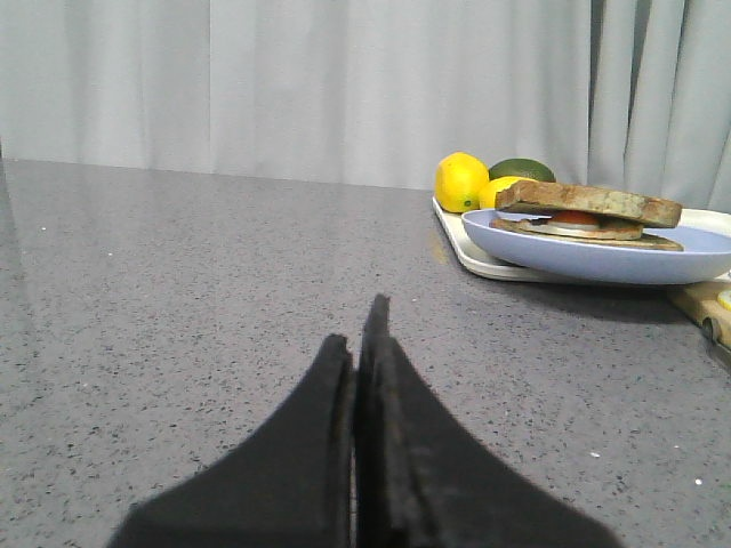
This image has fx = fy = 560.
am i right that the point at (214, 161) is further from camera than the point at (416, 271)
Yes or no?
yes
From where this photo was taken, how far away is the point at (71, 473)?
230 mm
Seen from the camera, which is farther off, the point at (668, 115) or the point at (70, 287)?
the point at (668, 115)
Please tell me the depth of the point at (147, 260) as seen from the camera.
461 mm
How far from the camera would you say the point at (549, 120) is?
762 mm
